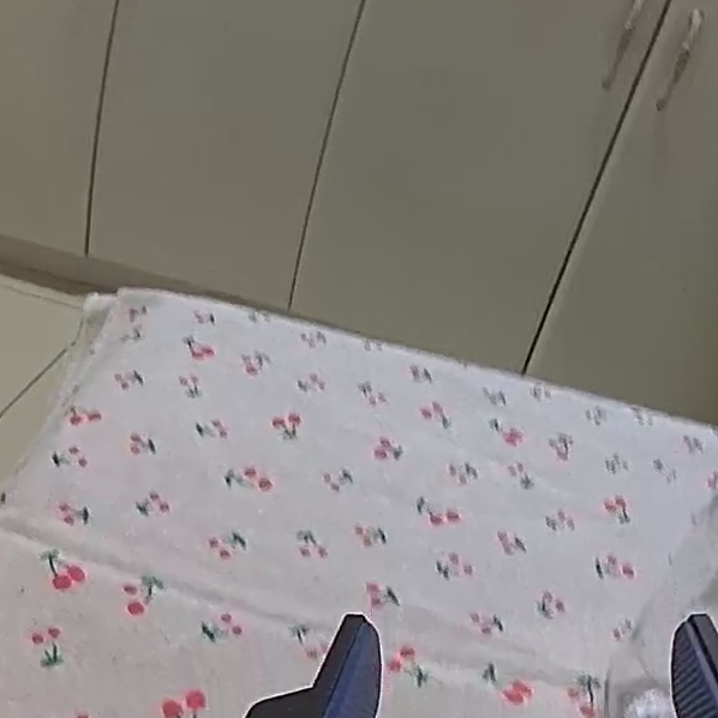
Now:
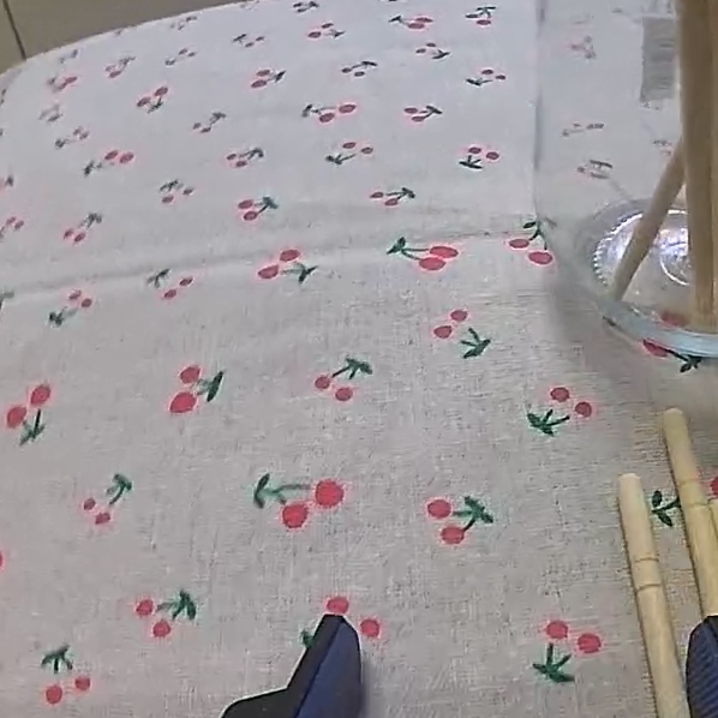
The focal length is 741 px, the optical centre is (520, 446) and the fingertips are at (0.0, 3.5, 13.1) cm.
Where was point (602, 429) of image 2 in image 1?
out of view
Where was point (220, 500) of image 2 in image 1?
out of view
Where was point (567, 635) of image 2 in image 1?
out of view
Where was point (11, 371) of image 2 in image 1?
[165, 665]
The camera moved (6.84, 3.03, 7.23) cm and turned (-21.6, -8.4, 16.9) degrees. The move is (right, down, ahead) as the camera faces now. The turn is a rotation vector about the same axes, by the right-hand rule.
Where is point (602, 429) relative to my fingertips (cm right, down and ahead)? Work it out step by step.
Match in image 1: out of view, so can't triangulate
Depth by eye ≈ 15.7 cm
Right of the camera = (x - centre x) × depth / focal length = (602 - 520) × 15.7 / 741 = 1.7 cm
Down from the camera = (y - centre y) × depth / focal length = (429 - 446) × 15.7 / 741 = -0.4 cm
From the fingertips = (right, down, depth) - fingertips = (1.7, -0.4, 15.7) - (0.0, 3.5, 13.1) = (1.7, -3.9, 2.6) cm
Between the fingers? no
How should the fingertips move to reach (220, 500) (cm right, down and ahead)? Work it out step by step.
Match in image 1: out of view, so can't triangulate
Depth by eye ≈ 14.4 cm
Right of the camera ≈ -6.2 cm
Down from the camera ≈ 1.1 cm
From the fingertips = (right, down, depth) - fingertips = (-6.2, 1.1, 14.4) - (0.0, 3.5, 13.1) = (-6.2, -2.4, 1.3) cm
Between the fingers? no
